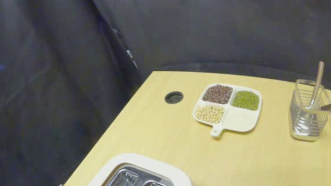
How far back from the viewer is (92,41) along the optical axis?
0.68 m

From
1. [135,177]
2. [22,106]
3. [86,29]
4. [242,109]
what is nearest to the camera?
[135,177]

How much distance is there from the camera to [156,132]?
1.492ft

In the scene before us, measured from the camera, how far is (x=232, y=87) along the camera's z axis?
51.1 centimetres

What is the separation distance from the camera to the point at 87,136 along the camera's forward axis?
694 mm

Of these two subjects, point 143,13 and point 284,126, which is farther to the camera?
point 143,13

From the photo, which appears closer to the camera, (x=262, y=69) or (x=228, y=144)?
(x=228, y=144)

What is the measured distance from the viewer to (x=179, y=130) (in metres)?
0.45

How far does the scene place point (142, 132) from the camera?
46.6 centimetres

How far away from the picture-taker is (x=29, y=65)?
1.656 ft

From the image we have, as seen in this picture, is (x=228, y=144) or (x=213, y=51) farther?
(x=213, y=51)

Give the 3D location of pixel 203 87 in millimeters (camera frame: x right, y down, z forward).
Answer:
(114, -21, 569)

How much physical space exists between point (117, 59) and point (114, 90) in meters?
0.16

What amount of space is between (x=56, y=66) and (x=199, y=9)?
0.53 metres

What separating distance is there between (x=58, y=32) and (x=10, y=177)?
2.072 ft

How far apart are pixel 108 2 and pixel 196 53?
1.333ft

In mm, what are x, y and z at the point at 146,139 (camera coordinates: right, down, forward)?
(-43, 130, 441)

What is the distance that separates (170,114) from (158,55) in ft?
1.12

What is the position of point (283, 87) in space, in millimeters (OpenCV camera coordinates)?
(353, -39, 487)

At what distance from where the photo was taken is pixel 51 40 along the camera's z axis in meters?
0.56

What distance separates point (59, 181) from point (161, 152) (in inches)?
20.20

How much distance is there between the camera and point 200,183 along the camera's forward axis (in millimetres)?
313

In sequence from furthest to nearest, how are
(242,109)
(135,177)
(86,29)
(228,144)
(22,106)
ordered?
(86,29) → (22,106) → (242,109) → (228,144) → (135,177)
